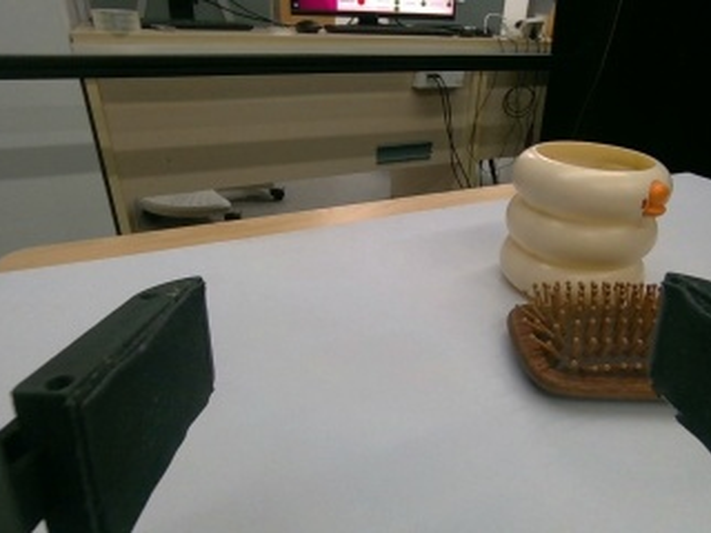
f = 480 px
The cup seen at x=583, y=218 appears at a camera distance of 30 centimetres.
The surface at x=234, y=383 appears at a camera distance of 27 centimetres.
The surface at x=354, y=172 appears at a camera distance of 162 centimetres.
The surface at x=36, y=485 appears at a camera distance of 6 centimetres.
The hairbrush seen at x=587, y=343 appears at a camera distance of 26 centimetres.
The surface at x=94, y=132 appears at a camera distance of 127 centimetres.
